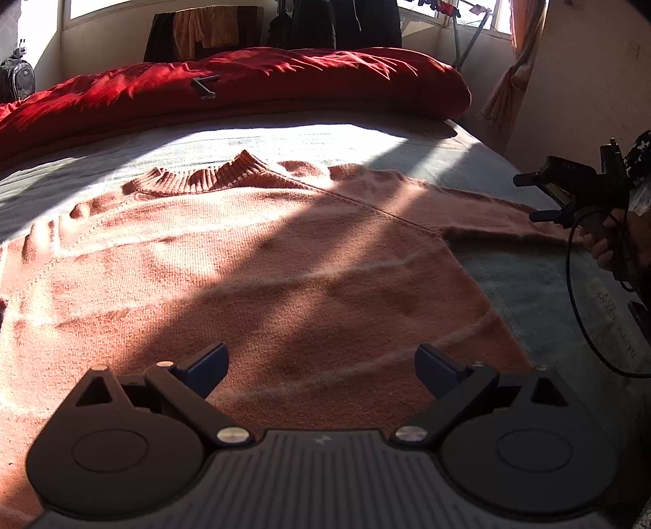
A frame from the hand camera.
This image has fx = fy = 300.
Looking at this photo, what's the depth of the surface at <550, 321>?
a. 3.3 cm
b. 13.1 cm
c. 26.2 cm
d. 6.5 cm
c
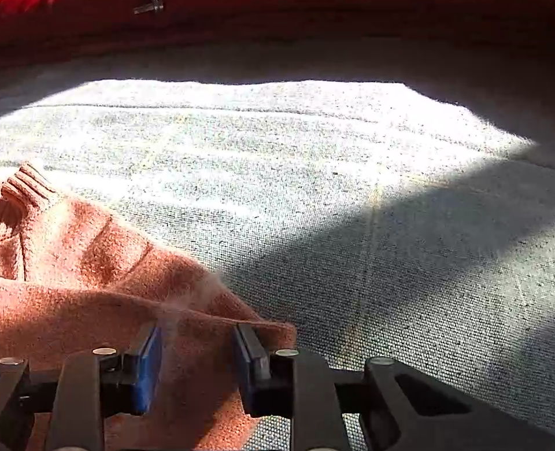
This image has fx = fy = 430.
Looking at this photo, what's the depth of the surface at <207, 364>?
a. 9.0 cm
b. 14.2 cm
b
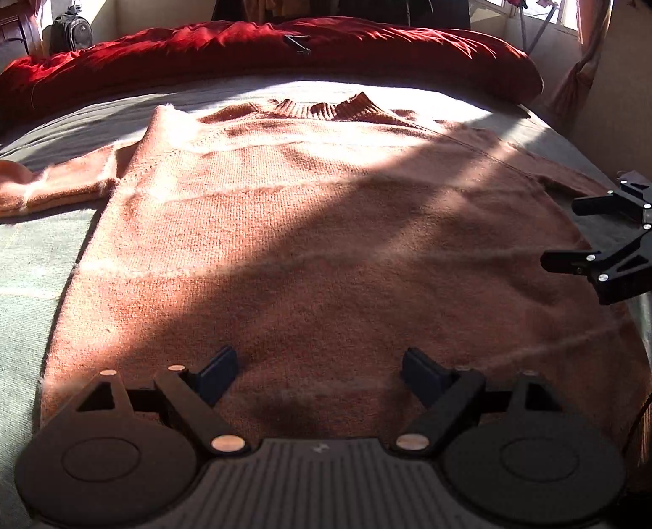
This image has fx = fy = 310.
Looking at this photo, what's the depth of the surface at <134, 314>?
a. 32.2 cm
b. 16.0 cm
b
